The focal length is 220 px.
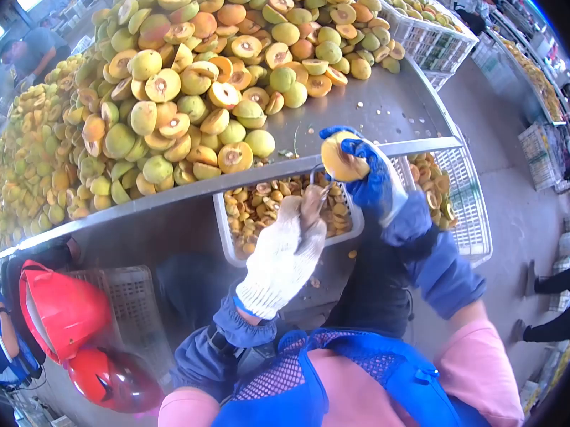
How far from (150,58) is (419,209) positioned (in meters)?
0.47

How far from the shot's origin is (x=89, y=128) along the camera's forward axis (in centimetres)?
27.1

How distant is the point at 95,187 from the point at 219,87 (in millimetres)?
338

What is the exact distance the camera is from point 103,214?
355 millimetres

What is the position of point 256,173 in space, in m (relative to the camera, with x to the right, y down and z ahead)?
(-0.048, -0.069, 0.370)

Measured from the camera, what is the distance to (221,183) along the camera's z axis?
1.203ft

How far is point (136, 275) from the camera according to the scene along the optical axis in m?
0.67

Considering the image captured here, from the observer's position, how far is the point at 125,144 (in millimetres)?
309

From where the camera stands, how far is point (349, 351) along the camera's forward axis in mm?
232

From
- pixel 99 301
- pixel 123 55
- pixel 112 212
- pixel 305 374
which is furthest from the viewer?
pixel 99 301

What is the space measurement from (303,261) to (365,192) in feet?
0.42

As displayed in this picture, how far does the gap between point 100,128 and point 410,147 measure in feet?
2.05

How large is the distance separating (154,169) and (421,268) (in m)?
0.47

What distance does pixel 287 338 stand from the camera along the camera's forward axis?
359 millimetres

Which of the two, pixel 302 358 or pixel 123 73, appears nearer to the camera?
pixel 302 358

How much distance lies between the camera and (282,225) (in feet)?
0.78

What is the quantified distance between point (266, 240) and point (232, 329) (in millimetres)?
115

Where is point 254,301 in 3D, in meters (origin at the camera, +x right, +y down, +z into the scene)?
(-0.032, 0.098, 0.230)

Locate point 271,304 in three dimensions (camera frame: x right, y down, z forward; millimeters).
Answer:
(-14, 101, 229)

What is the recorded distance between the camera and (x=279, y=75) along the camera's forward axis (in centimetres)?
39.0

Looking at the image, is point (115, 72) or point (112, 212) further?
point (112, 212)

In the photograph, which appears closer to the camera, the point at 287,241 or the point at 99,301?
the point at 287,241

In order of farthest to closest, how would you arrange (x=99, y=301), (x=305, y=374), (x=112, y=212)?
(x=99, y=301) > (x=112, y=212) > (x=305, y=374)
